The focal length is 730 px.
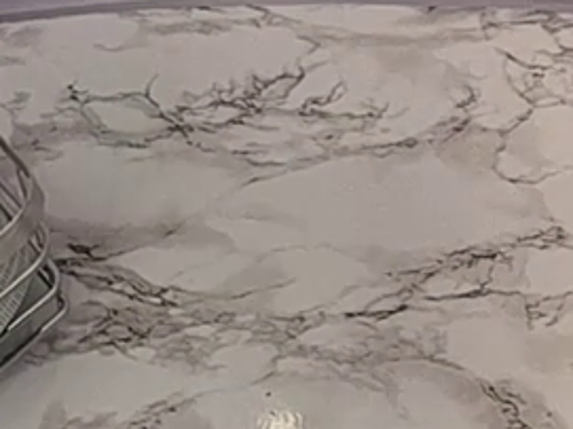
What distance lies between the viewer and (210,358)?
1.101 ft

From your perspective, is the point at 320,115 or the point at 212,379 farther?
the point at 320,115

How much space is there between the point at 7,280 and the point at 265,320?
12.3cm

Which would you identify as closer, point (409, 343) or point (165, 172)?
point (409, 343)

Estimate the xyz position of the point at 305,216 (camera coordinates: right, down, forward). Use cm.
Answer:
(1.0, 0.1, 37.7)

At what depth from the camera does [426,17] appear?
45.9 cm

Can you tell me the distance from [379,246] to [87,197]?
0.529 ft

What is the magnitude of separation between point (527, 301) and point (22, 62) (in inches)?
13.74

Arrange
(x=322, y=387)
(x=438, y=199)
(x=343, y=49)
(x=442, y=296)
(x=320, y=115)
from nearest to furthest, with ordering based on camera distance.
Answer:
(x=322, y=387)
(x=442, y=296)
(x=438, y=199)
(x=320, y=115)
(x=343, y=49)

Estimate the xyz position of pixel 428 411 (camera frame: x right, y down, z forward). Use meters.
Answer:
(0.064, 0.087, 0.315)

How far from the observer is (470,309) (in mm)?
343

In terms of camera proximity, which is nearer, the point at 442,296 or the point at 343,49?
the point at 442,296

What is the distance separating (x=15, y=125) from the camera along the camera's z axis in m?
0.429

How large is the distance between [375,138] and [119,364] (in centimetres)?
18.5

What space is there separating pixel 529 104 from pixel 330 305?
6.94 inches

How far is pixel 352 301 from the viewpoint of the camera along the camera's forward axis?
349 mm

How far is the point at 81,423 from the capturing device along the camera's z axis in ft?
1.050

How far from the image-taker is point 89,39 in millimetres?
467

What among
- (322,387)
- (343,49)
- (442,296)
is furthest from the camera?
(343,49)

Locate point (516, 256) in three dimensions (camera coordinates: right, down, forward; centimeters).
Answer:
(11.7, 2.0, 35.8)

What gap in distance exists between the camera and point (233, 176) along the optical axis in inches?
15.52

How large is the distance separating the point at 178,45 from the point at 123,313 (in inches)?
7.49

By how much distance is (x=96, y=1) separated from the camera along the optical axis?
0.508m
